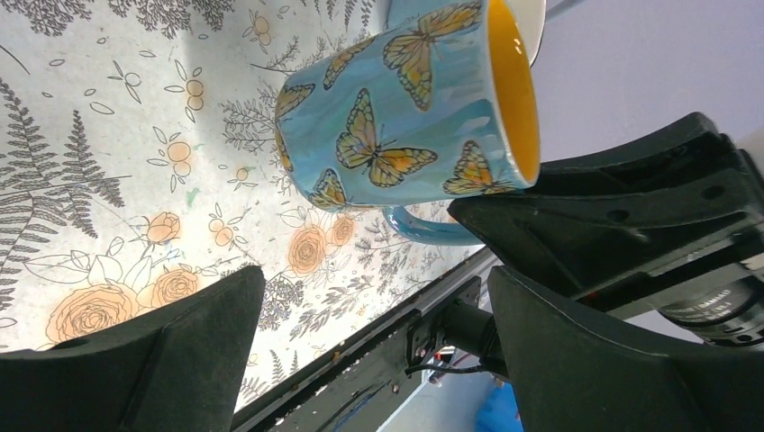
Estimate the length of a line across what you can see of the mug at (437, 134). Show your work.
True span ~ 13.4 cm
Edges: (298, 190), (534, 96)
Span in pixels = sqrt((534 - 298)**2 + (190 - 96)**2) = 254 px
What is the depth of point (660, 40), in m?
0.57
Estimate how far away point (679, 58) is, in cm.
56.2
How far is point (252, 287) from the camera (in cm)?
13.4
